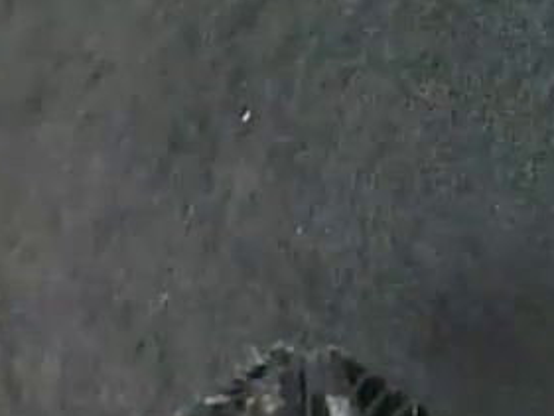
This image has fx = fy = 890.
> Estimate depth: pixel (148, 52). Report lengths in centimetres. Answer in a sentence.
From where the picture was taken, pixel (148, 52) is about 15.6 centimetres away.
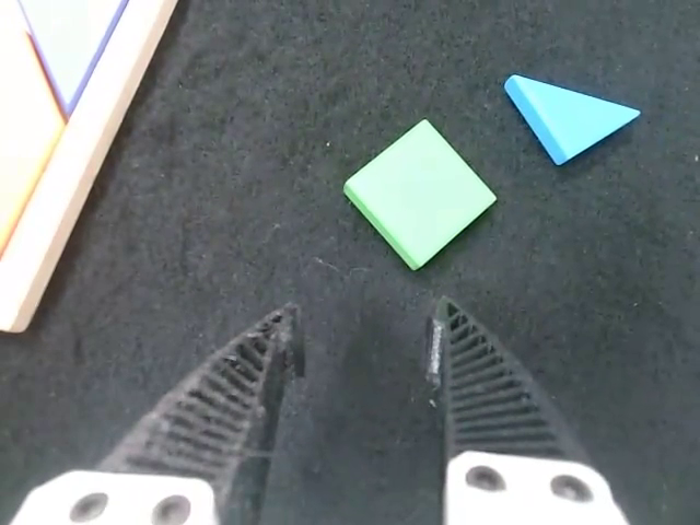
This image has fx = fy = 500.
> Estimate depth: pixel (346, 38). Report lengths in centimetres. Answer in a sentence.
From where the picture was taken, pixel (346, 38) is about 17.2 centimetres away.
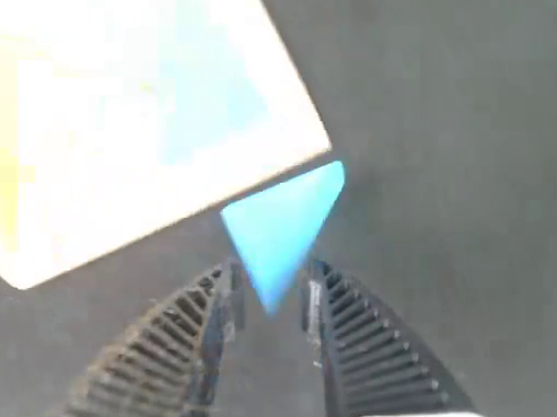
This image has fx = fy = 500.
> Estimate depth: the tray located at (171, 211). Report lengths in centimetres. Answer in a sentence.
From where the picture was taken, the tray located at (171, 211) is about 16.9 centimetres away.
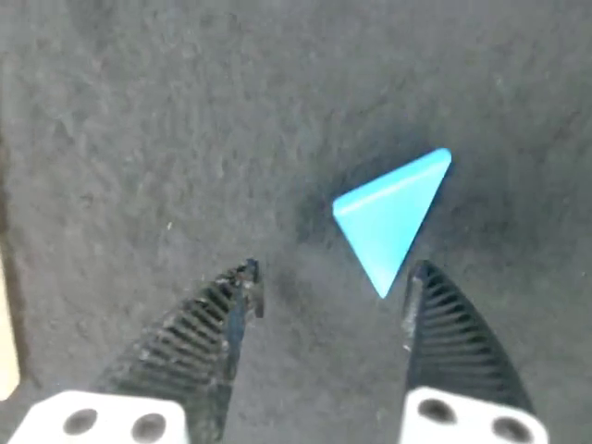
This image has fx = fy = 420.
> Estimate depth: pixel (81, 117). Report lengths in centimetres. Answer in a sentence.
From where the picture was taken, pixel (81, 117) is about 11.8 centimetres away.
